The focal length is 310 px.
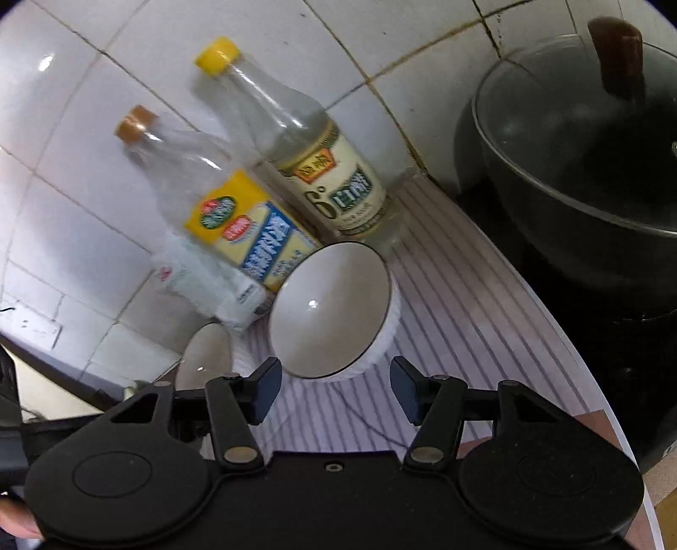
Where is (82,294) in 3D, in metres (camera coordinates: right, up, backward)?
(-0.338, -0.004, -0.326)

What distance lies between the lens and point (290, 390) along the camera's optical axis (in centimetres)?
29.0

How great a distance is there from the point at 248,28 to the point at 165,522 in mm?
299

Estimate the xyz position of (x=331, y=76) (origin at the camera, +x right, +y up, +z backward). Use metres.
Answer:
(-0.001, 0.194, -0.235)

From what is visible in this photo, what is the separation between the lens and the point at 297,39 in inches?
7.99

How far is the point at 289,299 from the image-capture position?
27.5cm

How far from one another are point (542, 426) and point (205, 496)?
2.91 inches

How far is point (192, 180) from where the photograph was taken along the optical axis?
22.9 centimetres

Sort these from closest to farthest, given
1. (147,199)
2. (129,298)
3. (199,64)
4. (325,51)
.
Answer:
(199,64), (325,51), (147,199), (129,298)

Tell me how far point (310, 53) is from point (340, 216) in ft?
0.50

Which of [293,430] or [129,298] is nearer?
[293,430]

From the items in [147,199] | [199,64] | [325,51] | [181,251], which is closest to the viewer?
[199,64]

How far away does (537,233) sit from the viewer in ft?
0.57

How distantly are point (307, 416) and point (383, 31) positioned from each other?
357 mm

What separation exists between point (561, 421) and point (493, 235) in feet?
0.80

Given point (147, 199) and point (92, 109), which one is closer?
point (92, 109)

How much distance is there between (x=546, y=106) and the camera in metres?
0.19

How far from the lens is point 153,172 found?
252mm

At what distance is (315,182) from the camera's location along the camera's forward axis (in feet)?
0.78

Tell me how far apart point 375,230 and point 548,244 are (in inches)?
6.15

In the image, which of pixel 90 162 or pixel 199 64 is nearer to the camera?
pixel 199 64

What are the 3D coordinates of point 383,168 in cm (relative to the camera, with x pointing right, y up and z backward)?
(5.5, 13.3, -31.7)

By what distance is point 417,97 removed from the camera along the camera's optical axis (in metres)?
0.26
